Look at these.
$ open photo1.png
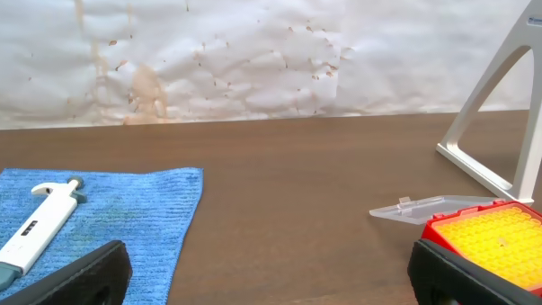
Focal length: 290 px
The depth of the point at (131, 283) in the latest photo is 10.5 inches.
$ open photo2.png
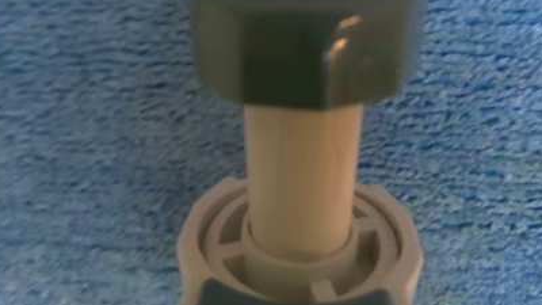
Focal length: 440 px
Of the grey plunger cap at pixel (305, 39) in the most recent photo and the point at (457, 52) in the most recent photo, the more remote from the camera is the point at (457, 52) in the most recent photo.
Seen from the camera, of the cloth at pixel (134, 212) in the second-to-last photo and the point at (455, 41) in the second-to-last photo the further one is the point at (455, 41) in the second-to-last photo.
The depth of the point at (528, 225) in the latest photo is 4.4 inches.
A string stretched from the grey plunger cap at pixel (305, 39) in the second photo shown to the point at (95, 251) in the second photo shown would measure 4.0 inches.
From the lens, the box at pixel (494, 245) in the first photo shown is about 10.2 inches away.
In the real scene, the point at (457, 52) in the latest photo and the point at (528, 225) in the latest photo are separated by 2.0 inches, point to point.
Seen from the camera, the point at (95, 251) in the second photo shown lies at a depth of 5.2 inches.
